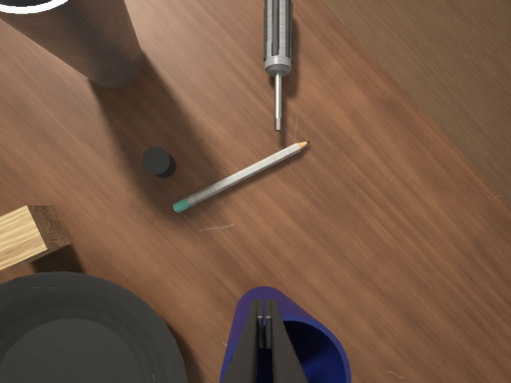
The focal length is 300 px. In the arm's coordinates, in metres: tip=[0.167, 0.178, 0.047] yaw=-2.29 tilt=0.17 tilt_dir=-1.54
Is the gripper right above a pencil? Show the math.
Pencil: at (239, 177)
Going straight down, the gripper lands at: (245, 259)
Error right in the picture ~ -0.005 m
Error up in the picture ~ 0.068 m
Picture right, in the arm's axes = (cos(yaw), sin(yaw)) = (cos(-2.29), sin(-2.29)) = (-0.659, -0.752)
Picture up, in the arm's axes = (-sin(yaw), cos(yaw)) = (0.752, -0.659)
Move = error right * picture right + error up * picture up = -0.005 * (-0.659, -0.752) + 0.068 * (0.752, -0.659) = (0.054, -0.041) m
New position = tip + move = (0.167, 0.178) + (0.054, -0.041) = (0.221, 0.137) m
Length of the move = sqrt(0.054**2 + (-0.041)**2) = 0.068 m
Lined up (within 0.02 m)? 0.068 >= 0.02, so no
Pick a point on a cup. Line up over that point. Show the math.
Cup: at (302, 336)
Going straight down, the gripper lands at: (245, 259)
Error right in the picture ~ 0.039 m
Error up in the picture ~ -0.051 m
Picture right, in the arm's axes = (cos(yaw), sin(yaw)) = (cos(-2.29), sin(-2.29)) = (-0.659, -0.752)
Picture up, in the arm's axes = (-sin(yaw), cos(yaw)) = (0.752, -0.659)
Move = error right * picture right + error up * picture up = 0.039 * (-0.659, -0.752) + (-0.051) * (0.752, -0.659) = (-0.064, 0.004) m
New position = tip + move = (0.167, 0.178) + (-0.064, 0.004) = (0.103, 0.182) m
Length of the move = sqrt((-0.064)**2 + 0.004**2) = 0.064 m
Already lined up (within 0.02 m)? 0.064 >= 0.02, so no
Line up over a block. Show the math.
Block: at (30, 234)
Going straight down, the gripper lands at: (245, 259)
Error right in the picture ~ -0.149 m
Error up in the picture ~ 0.026 m
Picture right, in the arm's axes = (cos(yaw), sin(yaw)) = (cos(-2.29), sin(-2.29)) = (-0.659, -0.752)
Picture up, in the arm's axes = (-sin(yaw), cos(yaw)) = (0.752, -0.659)
Move = error right * picture right + error up * picture up = -0.149 * (-0.659, -0.752) + 0.026 * (0.752, -0.659) = (0.118, 0.095) m
New position = tip + move = (0.167, 0.178) + (0.118, 0.095) = (0.285, 0.273) m
Length of the move = sqrt(0.118**2 + 0.095**2) = 0.151 m
Already lined up (within 0.02 m)? 0.151 >= 0.02, so no
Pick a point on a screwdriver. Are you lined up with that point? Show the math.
Screwdriver: at (277, 47)
Going straight down, the gripper lands at: (245, 259)
Error right in the picture ~ 0.025 m
Error up in the picture ~ 0.170 m
Picture right, in the arm's axes = (cos(yaw), sin(yaw)) = (cos(-2.29), sin(-2.29)) = (-0.659, -0.752)
Picture up, in the arm's axes = (-sin(yaw), cos(yaw)) = (0.752, -0.659)
Move = error right * picture right + error up * picture up = 0.025 * (-0.659, -0.752) + 0.170 * (0.752, -0.659) = (0.111, -0.131) m
New position = tip + move = (0.167, 0.178) + (0.111, -0.131) = (0.278, 0.047) m
Length of the move = sqrt(0.111**2 + (-0.131)**2) = 0.172 m
Lined up (within 0.02 m)? 0.172 >= 0.02, so no
